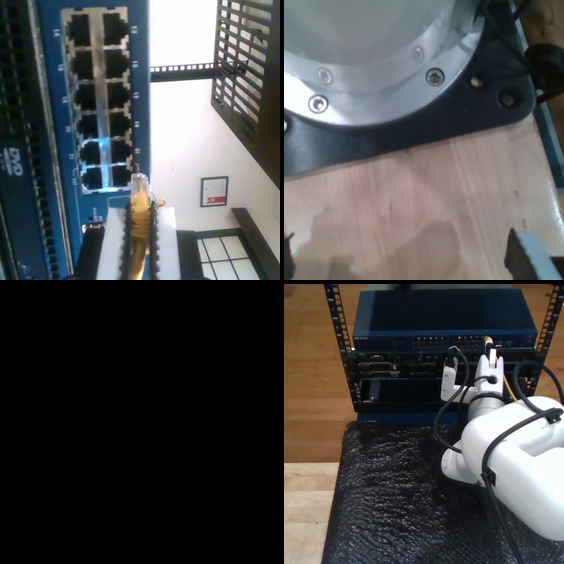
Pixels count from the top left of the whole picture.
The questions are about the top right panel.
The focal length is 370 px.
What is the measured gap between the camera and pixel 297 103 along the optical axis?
0.168 metres

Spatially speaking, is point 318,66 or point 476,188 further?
point 476,188

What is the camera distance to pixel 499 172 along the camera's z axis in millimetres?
183

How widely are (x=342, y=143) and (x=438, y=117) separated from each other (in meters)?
0.048

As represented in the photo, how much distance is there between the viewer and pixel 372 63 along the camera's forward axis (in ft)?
0.499

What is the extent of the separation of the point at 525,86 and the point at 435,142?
5.2cm

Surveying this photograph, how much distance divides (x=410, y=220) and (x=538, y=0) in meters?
0.963

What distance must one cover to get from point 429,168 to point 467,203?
25mm

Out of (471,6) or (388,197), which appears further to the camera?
(388,197)

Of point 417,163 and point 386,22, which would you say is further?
point 417,163

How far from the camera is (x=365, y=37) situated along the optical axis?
125 millimetres

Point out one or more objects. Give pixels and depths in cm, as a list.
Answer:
- black base plate (371, 137): 17.9 cm
- round metal flange (377, 82): 16.6 cm

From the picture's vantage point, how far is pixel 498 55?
7.37 inches

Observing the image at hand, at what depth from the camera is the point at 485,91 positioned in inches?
7.26

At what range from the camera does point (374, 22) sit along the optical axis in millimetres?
118

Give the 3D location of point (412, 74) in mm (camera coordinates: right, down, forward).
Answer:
(-5, -30, 171)

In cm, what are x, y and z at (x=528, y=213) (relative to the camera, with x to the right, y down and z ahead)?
(5.0, 3.5, 18.0)

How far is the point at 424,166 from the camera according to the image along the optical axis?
0.181 m
